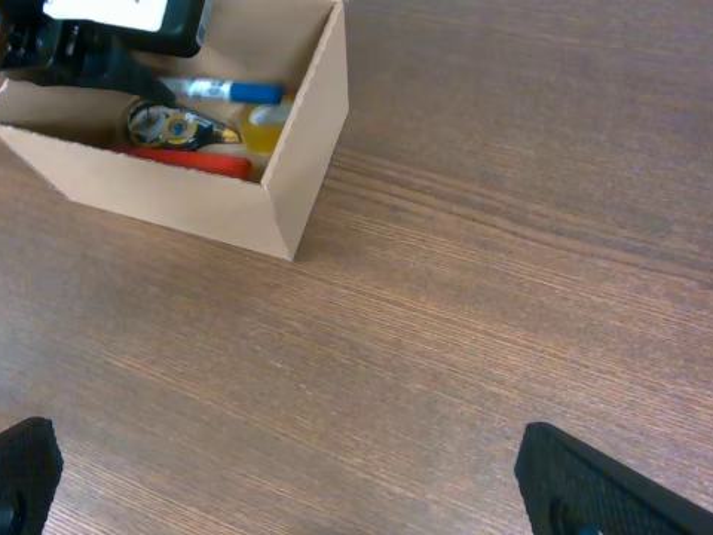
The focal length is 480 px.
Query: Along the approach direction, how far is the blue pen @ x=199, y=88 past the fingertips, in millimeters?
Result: 325
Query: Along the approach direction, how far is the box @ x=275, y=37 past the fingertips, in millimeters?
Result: 288
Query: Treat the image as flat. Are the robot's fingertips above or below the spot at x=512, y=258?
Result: below
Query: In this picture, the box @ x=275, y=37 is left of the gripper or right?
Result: left
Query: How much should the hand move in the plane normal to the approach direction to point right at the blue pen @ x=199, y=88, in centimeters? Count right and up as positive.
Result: (-7.2, 4.1)
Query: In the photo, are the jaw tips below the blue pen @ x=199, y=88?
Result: yes
